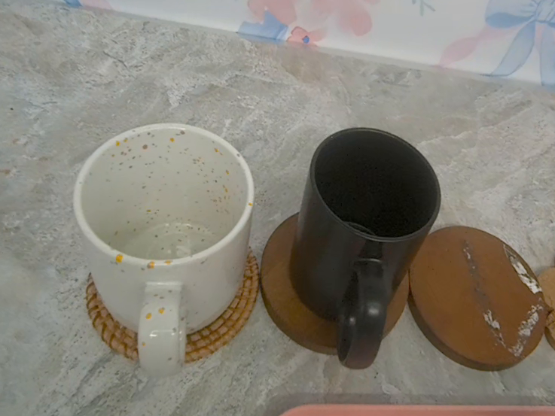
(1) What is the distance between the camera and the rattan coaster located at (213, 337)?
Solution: roughly 34.0cm
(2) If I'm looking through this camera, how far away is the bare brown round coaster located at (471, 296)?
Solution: roughly 36.4cm
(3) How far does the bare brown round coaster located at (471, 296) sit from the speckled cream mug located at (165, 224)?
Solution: roughly 22.5cm
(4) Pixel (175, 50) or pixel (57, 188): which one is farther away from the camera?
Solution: pixel (175, 50)
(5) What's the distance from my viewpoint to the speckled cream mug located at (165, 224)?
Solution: roughly 36.9cm
